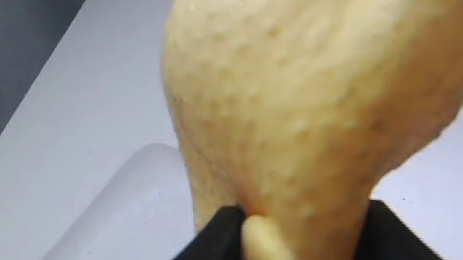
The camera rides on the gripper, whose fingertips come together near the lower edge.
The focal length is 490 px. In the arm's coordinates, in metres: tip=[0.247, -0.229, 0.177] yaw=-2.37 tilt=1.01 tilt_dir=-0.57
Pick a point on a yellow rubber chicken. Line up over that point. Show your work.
Yellow rubber chicken: pixel (319, 110)
Where the gripper would land: (303, 258)
Offset right in the picture: about 0.019 m
Offset up in the picture: about 0.007 m
Picture right, in the arm's axes = (cos(yaw), sin(yaw)) = (cos(-2.37), sin(-2.37)) = (-0.717, -0.697)
Picture up, in the arm's axes = (-sin(yaw), cos(yaw)) = (0.697, -0.717)
Move = offset right * picture right + offset up * picture up = 0.019 * (-0.717, -0.697) + 0.007 * (0.697, -0.717) = (-0.009, -0.018) m
New position = tip + move = (0.247, -0.229) + (-0.009, -0.018) = (0.238, -0.247) m
Distance to move = sqrt((-0.009)^2 + (-0.018)^2) = 0.02012 m
Already lined up (within 0.02 m)? 0.02012 >= 0.02, so no
